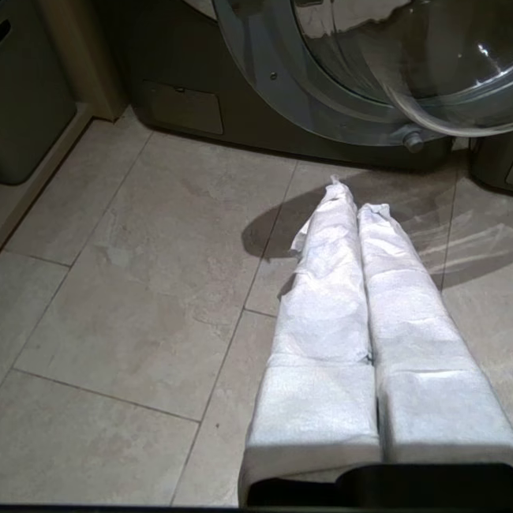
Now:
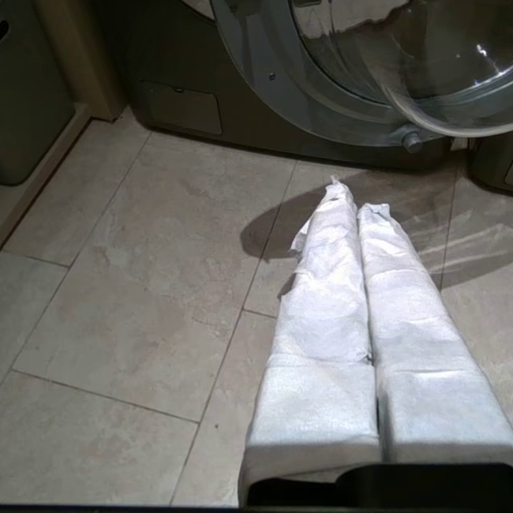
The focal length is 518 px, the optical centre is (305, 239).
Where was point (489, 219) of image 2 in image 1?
[490, 218]
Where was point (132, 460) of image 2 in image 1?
[133, 459]
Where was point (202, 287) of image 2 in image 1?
[203, 287]
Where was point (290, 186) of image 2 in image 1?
[291, 186]
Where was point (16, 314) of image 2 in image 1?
[18, 313]
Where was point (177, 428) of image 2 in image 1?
[178, 427]
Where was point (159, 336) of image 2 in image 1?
[160, 335]
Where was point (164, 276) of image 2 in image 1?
[165, 276]
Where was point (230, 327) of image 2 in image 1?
[231, 326]
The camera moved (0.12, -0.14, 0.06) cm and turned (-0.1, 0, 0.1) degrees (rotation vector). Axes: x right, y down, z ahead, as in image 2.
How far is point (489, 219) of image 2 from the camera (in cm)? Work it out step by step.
Same point in image 1: (490, 218)
Lens distortion: small
Corrected for the turn = (490, 218) rotated by (0.1, 0, -0.1) degrees = (490, 217)
Shift in y = 217 − 219 = -2 px, too small to triangulate
Estimated depth ≈ 108.6 cm
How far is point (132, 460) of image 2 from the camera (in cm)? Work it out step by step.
Same point in image 1: (133, 459)
Lens distortion: small
Corrected for the turn = (133, 459) rotated by (0.1, 0, -0.1) degrees = (134, 458)
Shift in x = 134 − 132 = 2 px, too small to triangulate
Estimated depth ≈ 82.4 cm
